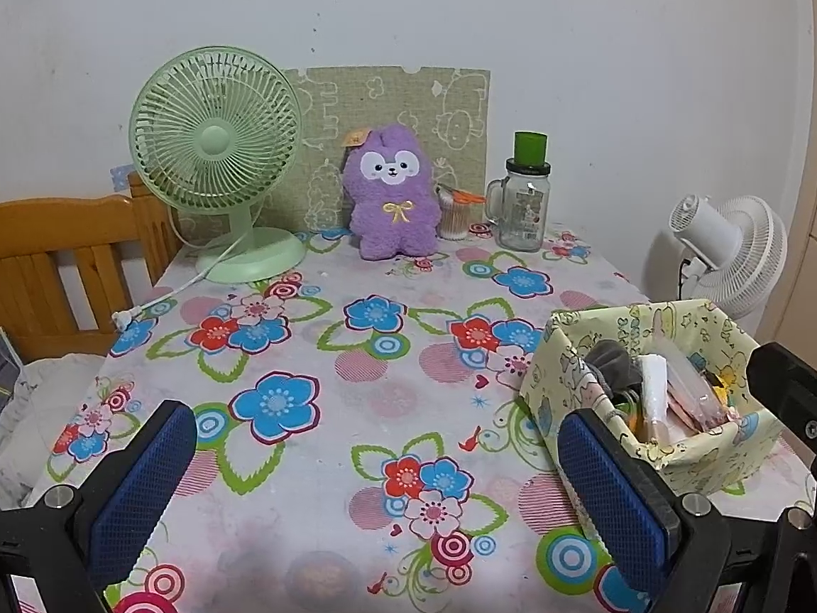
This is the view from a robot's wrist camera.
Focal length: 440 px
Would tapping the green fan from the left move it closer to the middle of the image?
yes

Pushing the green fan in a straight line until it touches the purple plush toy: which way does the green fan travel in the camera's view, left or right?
right

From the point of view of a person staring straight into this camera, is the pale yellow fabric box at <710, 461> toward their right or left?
left

